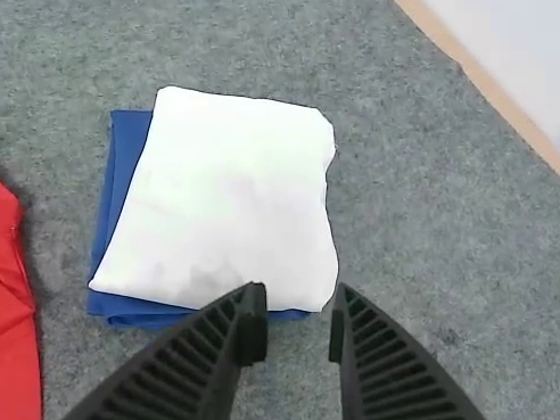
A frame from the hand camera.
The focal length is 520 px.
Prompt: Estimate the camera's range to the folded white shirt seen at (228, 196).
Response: 30.8 centimeters.

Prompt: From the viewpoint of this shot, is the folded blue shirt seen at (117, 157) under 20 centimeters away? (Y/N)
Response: N.

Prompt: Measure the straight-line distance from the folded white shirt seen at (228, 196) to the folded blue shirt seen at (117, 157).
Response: 7.6 centimeters.

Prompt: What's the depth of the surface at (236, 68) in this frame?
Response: 38.4 centimeters.

